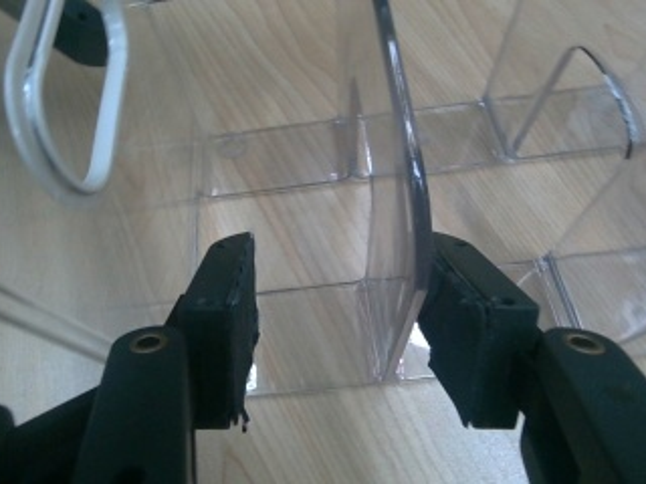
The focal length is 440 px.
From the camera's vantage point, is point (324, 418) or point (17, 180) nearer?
point (324, 418)

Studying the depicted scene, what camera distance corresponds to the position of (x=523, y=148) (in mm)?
232

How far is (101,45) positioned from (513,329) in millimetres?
170

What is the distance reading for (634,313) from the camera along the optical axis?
0.190 m

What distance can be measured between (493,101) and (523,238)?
8.5 cm

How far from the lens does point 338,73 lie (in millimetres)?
264

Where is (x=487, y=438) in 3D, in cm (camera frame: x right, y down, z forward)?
(6.3, 7.5, 17.1)

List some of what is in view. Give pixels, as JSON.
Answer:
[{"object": "bin", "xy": [396, 202]}]

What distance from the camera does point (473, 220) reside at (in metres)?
0.214

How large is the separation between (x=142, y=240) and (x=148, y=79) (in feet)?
0.384

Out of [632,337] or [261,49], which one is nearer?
[632,337]

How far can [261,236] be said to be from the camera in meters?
0.216

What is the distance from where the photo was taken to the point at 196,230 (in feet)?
0.721

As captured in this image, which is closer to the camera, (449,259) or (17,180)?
(449,259)

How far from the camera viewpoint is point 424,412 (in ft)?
0.578

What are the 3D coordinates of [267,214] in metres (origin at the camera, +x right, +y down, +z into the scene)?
(-0.028, -0.014, 0.222)

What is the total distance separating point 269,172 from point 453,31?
0.149m

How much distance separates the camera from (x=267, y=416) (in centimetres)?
17.8
